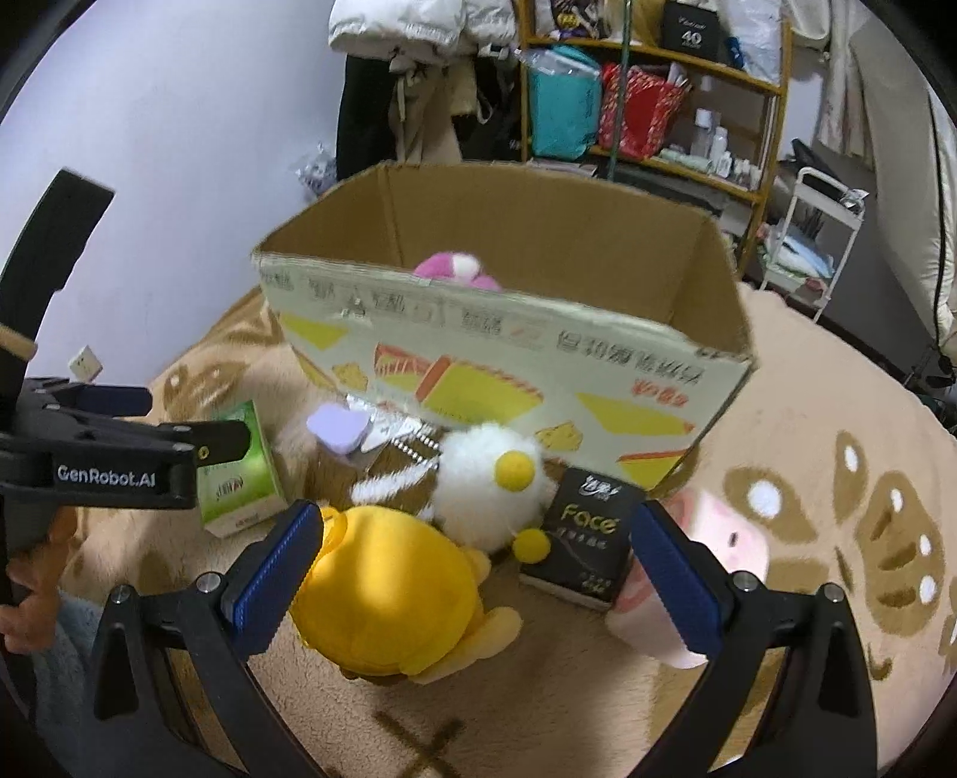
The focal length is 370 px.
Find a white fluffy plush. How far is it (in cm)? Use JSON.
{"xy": [479, 514], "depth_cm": 15.3}
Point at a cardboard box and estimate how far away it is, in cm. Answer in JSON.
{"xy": [619, 379], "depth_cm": 13.6}
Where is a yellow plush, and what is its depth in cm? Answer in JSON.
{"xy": [387, 601], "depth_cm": 12.2}
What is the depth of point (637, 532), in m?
0.098
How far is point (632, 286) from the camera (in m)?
0.249
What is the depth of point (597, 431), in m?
0.168
